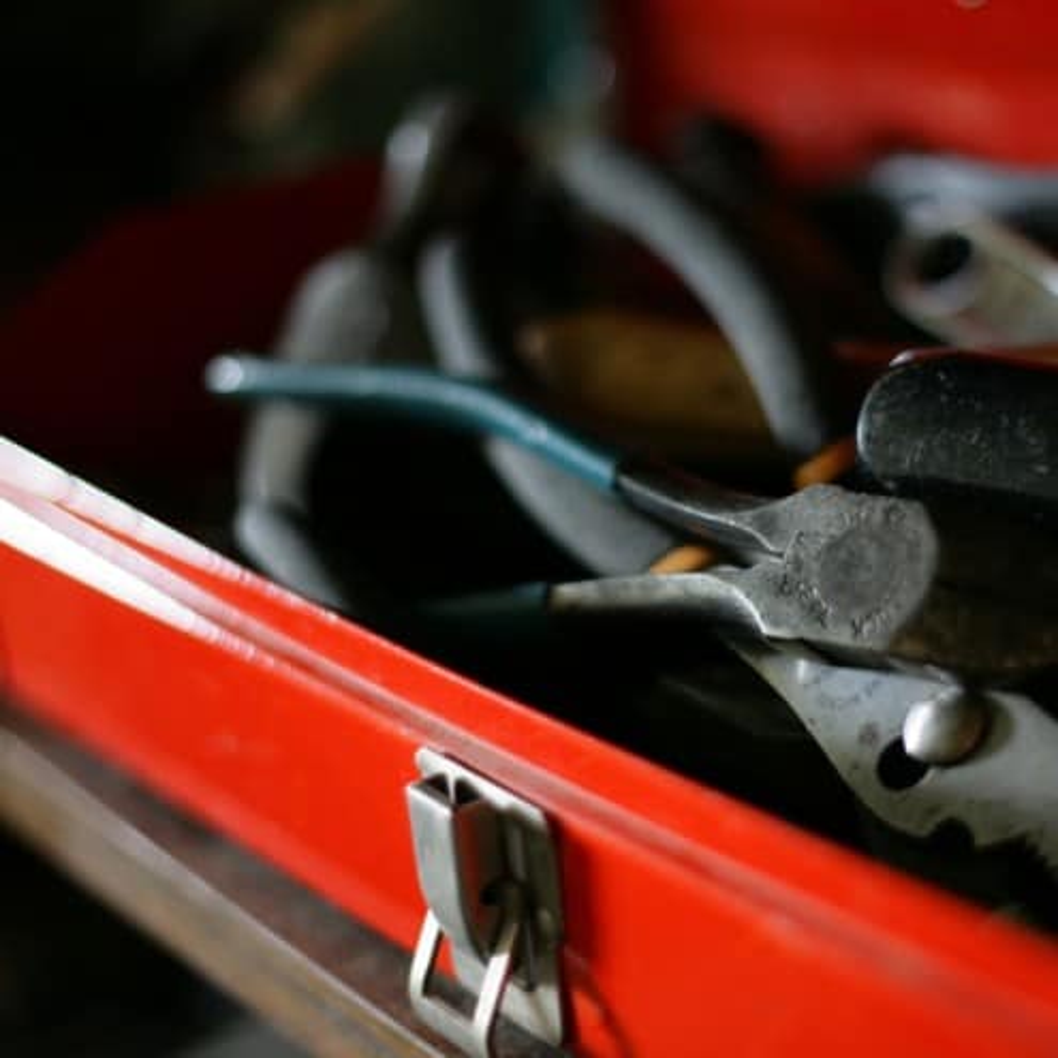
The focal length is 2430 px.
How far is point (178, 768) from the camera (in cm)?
48.7
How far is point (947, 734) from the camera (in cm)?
37.4
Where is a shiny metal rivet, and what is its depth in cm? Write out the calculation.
Location: (945, 727)
Opposite edges: (905, 749), (984, 704)
Span in pixels = sqrt((984 - 905)^2 + (749 - 704)^2) = 91 px
True span ≈ 1.4 cm
Depth = focal length * true span / span in pixels = 2430 * 1.4 / 91 = 37.4 cm
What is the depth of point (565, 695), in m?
0.446
